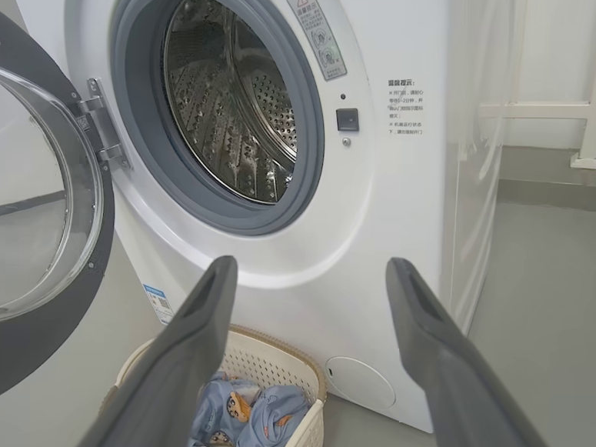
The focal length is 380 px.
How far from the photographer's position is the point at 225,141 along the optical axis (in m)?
0.602

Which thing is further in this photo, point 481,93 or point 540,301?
point 540,301

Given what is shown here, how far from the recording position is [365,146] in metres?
0.355

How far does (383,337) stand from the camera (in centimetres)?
46.0

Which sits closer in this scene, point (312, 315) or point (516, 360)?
point (312, 315)

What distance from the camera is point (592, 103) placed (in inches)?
34.13

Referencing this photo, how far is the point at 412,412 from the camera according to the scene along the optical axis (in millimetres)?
511

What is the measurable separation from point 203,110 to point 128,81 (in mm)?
130

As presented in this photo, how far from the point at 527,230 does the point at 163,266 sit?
78.1 cm

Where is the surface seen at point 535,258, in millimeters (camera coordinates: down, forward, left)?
(72, 779, -487)

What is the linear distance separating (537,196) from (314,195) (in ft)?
2.530

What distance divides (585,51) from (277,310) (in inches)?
36.42

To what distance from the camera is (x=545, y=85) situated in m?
0.926

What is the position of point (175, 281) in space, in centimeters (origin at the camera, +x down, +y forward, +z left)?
(9.9, 66.5, 21.2)

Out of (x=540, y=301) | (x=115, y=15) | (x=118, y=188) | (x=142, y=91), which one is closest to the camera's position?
(x=115, y=15)

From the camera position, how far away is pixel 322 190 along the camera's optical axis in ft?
1.361

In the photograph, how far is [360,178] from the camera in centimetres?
37.5

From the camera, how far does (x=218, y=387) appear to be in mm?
538

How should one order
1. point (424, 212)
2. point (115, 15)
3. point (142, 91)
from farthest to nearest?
point (142, 91), point (115, 15), point (424, 212)

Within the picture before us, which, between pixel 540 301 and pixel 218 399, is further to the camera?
pixel 540 301

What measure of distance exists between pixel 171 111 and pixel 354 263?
0.371 m

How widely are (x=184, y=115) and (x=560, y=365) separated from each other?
0.692m

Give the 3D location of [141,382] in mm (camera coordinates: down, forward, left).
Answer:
(27, 66, 27)
